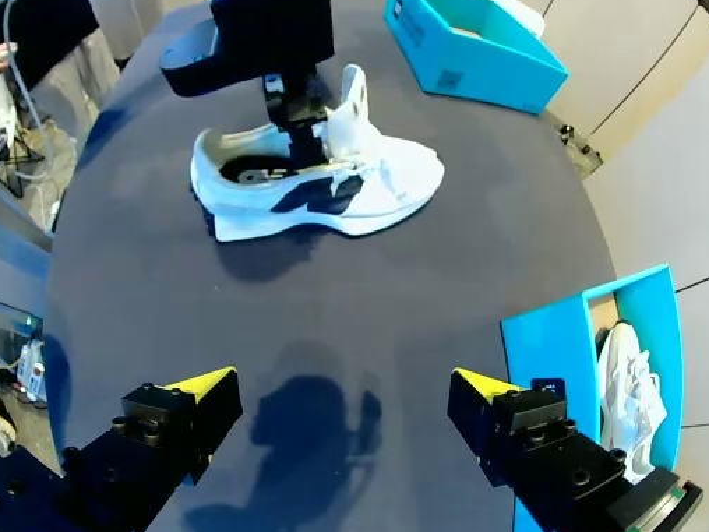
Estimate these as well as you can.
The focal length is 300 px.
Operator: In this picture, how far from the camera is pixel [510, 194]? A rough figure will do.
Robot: 41 centimetres.
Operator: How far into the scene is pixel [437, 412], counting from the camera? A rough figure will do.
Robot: 29 centimetres.
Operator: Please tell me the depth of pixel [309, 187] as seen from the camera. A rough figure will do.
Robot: 27 centimetres.
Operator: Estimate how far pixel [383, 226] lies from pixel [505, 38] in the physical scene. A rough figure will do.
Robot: 67 centimetres.
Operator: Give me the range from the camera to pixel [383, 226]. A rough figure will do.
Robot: 34 centimetres.
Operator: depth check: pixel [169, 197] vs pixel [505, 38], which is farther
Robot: Pixel [505, 38].
